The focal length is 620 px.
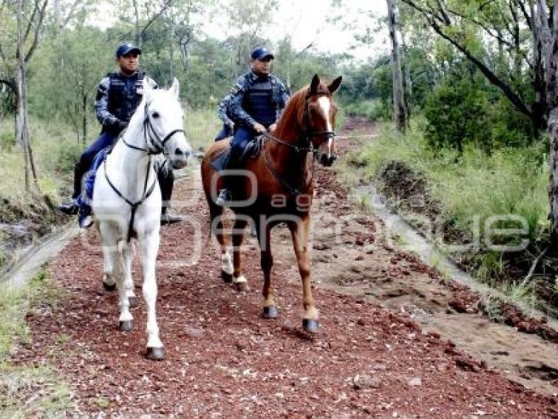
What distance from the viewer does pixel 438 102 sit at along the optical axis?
46.4 ft

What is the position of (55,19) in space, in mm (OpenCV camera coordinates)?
(-10665, -9031, 29736)

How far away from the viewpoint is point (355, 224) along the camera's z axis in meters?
11.4

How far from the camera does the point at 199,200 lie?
540 inches

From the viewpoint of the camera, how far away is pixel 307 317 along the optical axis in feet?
20.6

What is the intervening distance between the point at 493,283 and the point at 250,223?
3.48 metres

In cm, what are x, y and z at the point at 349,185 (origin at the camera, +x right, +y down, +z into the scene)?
(176, -59, 1531)

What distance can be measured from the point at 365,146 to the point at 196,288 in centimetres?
1344

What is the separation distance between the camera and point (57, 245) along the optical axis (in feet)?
32.8

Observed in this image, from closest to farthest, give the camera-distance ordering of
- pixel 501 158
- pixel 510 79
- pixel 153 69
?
pixel 501 158
pixel 510 79
pixel 153 69

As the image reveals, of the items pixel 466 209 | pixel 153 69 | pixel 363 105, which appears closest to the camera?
pixel 466 209

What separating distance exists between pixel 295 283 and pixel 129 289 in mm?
2460

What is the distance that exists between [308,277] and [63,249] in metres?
4.73

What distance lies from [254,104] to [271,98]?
215 millimetres

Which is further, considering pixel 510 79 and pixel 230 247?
pixel 510 79

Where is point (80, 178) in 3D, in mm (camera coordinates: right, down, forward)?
(-2284, -353, 7170)

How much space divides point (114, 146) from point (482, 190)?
6.51 meters

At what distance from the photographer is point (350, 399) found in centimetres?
488

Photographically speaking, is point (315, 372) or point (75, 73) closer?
point (315, 372)

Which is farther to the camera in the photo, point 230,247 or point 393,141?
point 393,141

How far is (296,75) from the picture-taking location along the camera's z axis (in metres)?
41.8

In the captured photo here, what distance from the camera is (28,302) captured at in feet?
22.0

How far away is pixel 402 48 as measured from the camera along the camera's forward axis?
99.9ft
